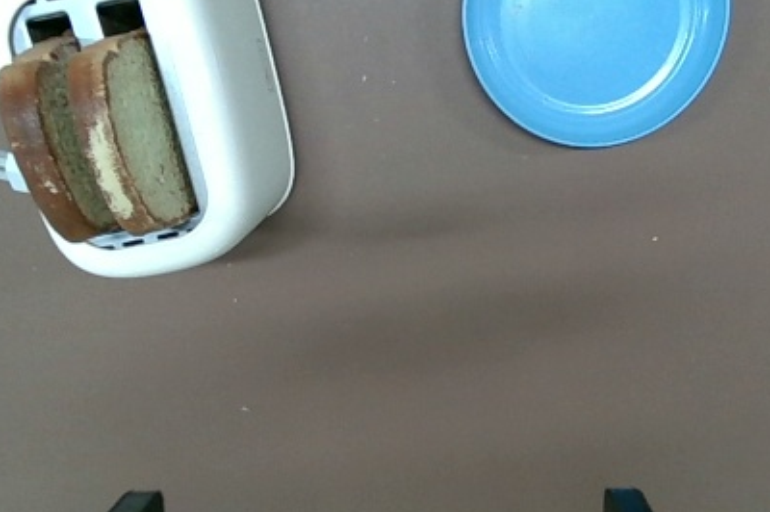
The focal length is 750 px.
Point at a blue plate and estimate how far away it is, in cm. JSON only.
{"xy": [595, 4], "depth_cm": 56.2}
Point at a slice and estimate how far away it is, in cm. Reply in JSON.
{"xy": [126, 124], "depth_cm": 38.0}
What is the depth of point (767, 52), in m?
0.58
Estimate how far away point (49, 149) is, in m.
0.37
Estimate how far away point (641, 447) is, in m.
0.66
